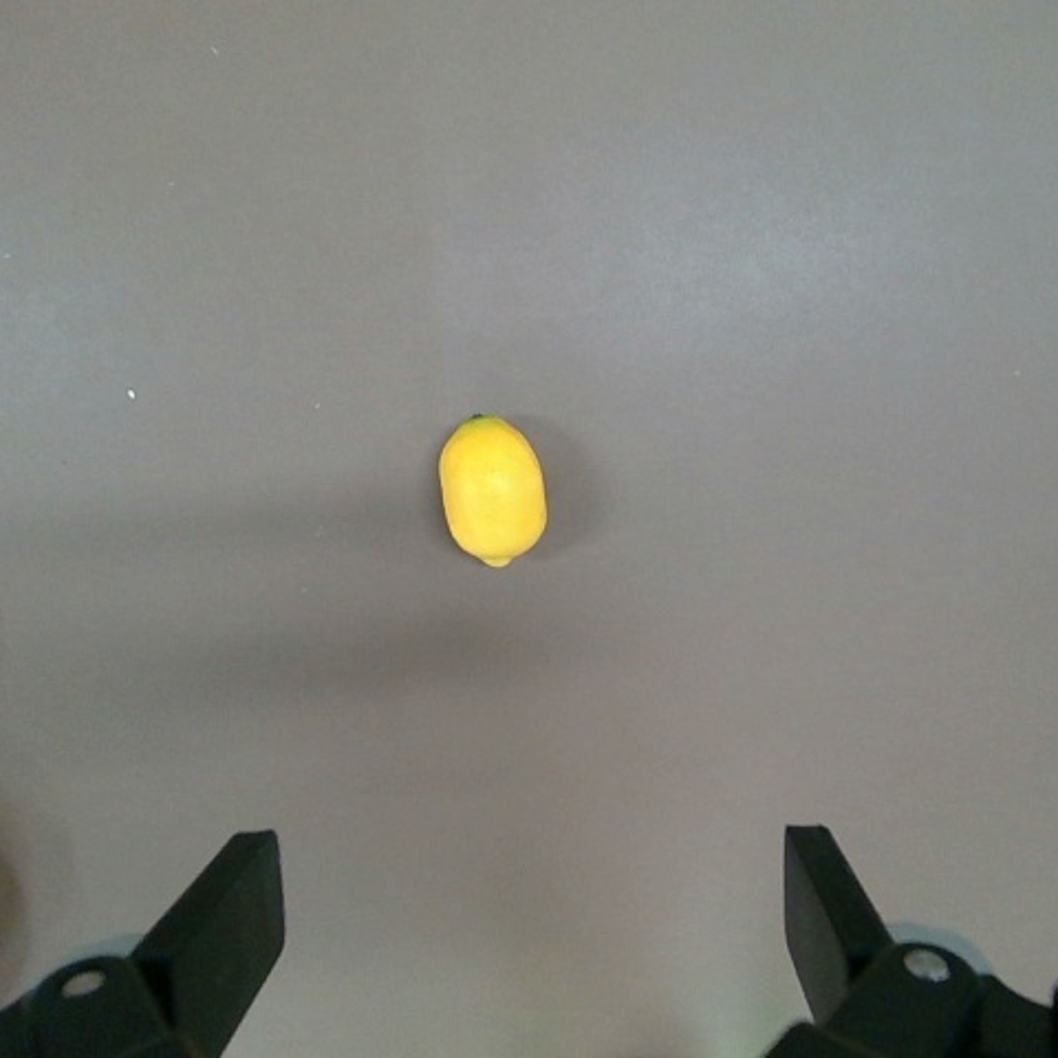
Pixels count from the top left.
* **the lemon at (492,483) maximum length (cm):** 9.2
* **sensor-to-lemon at (492,483) distance (cm):** 49.5
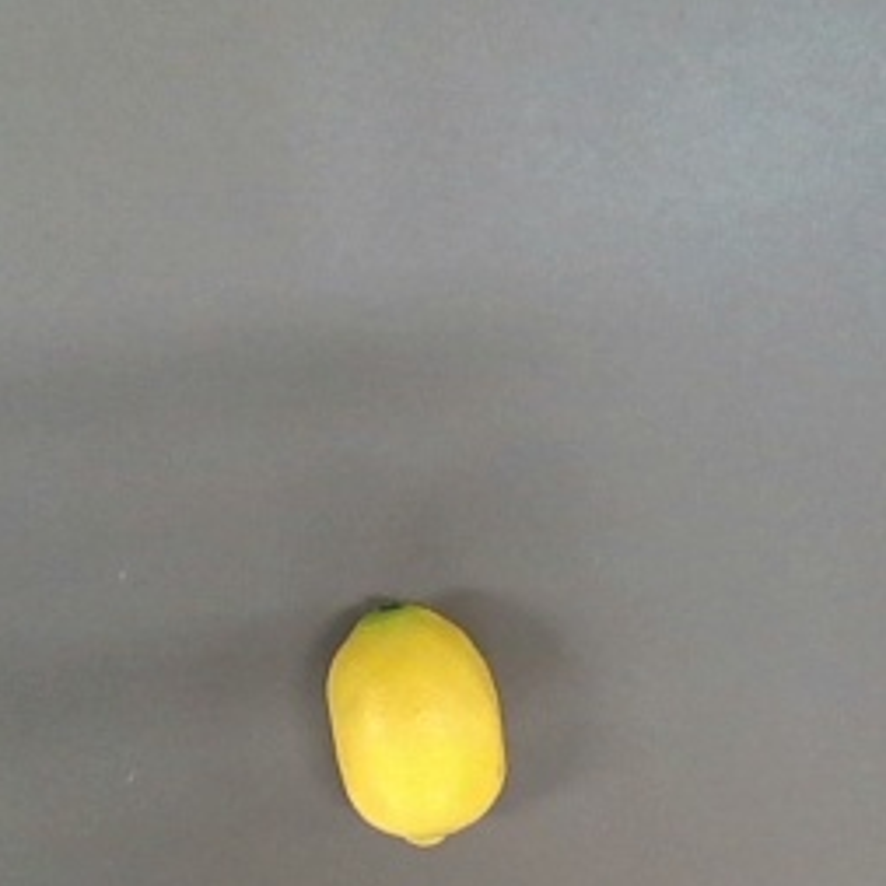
* **sensor-to-lemon at (411,698) distance (cm):** 47.5
